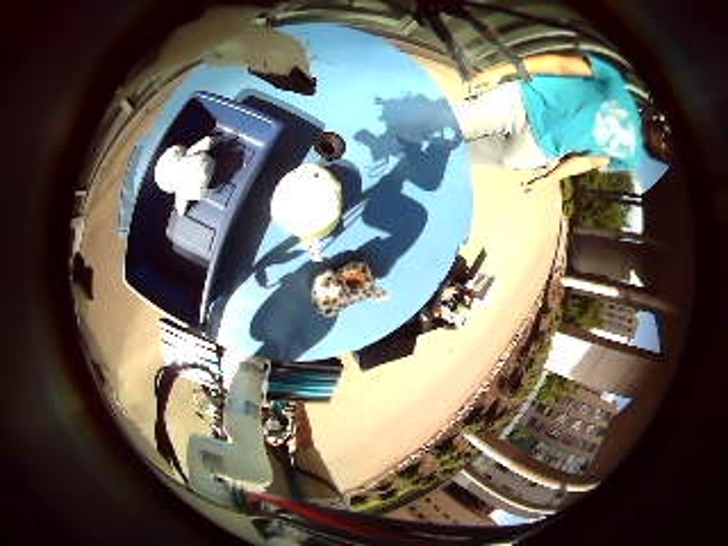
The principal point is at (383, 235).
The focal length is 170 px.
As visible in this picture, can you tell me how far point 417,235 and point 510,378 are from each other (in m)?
6.425

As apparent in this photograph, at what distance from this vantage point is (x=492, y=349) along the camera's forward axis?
3.000 meters

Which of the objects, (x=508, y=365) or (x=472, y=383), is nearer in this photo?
(x=472, y=383)

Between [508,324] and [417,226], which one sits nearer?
[417,226]

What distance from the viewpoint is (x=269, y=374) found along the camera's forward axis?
377 mm

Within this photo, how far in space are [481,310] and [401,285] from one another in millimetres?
2527

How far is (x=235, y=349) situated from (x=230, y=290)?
15.8cm

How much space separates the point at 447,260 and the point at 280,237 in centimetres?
51.5

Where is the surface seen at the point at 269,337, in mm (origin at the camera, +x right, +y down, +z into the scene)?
(-265, 202, 341)

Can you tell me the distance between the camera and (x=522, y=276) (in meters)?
3.128

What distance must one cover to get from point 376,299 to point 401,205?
25.7 centimetres

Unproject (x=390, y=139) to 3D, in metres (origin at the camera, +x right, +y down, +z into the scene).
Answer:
(0.027, -0.311, 0.417)

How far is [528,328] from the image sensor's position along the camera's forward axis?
4.024m

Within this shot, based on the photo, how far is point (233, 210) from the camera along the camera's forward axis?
205 millimetres

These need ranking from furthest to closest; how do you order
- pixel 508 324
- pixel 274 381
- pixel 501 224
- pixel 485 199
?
pixel 508 324 > pixel 501 224 > pixel 485 199 > pixel 274 381

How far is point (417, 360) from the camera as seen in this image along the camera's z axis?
183.8 cm

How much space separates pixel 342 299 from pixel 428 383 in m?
2.601

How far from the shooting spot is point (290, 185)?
0.831ft

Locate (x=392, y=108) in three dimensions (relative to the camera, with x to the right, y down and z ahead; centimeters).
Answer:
(3.6, -42.2, 40.3)

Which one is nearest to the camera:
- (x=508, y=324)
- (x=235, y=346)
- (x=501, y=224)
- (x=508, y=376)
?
(x=235, y=346)

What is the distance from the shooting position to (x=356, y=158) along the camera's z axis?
0.382 m

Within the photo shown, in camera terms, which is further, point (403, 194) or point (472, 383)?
point (472, 383)

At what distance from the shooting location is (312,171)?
0.268 m
